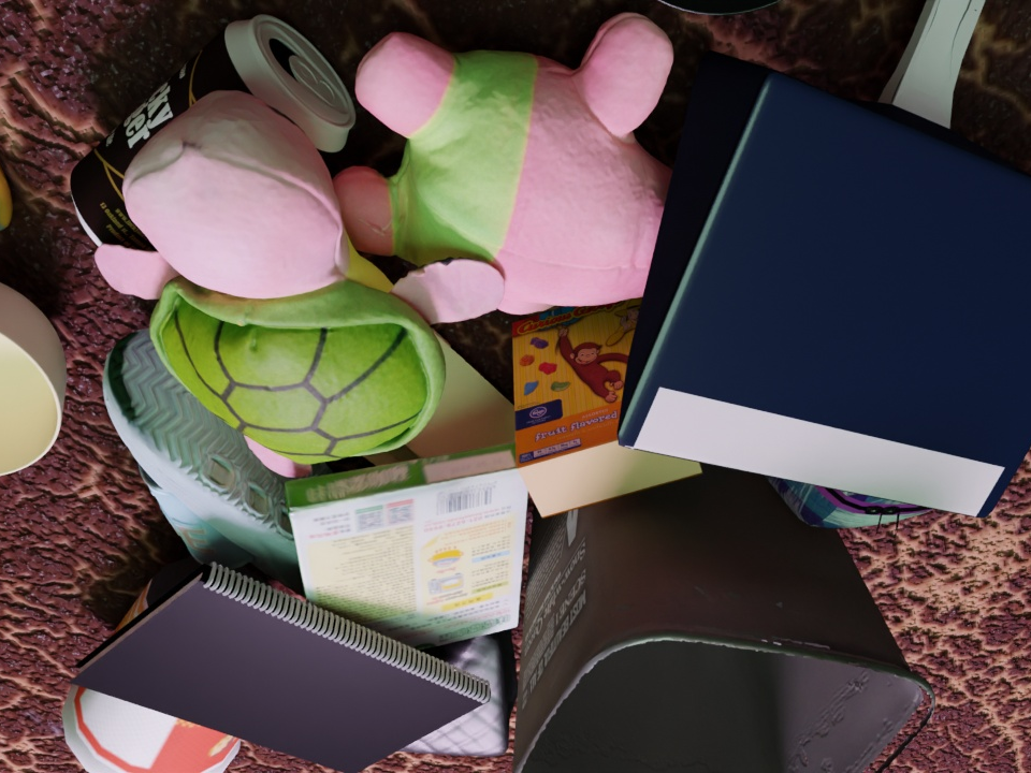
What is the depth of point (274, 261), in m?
0.415
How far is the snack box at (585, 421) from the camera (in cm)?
55.2
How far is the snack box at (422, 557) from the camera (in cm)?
59.7
